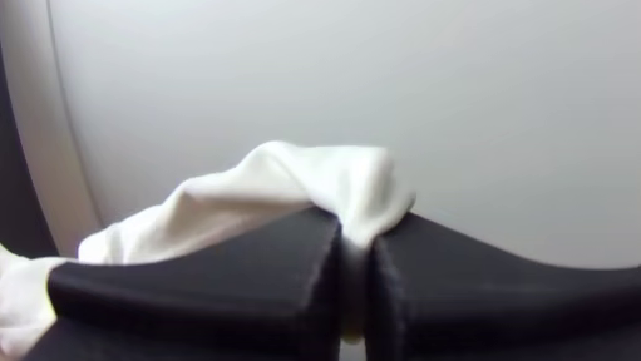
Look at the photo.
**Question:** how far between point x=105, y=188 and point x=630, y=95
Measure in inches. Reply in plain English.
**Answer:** The distance is about 48.2 inches.

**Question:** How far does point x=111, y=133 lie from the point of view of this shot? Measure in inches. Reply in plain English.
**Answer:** Roughly 39.9 inches from the viewpoint.

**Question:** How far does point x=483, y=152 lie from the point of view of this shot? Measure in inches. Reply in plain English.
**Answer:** Roughly 22.3 inches.

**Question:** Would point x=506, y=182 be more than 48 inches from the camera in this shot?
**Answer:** No.

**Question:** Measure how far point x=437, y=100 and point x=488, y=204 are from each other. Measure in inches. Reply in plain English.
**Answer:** Approximately 6.7 inches.

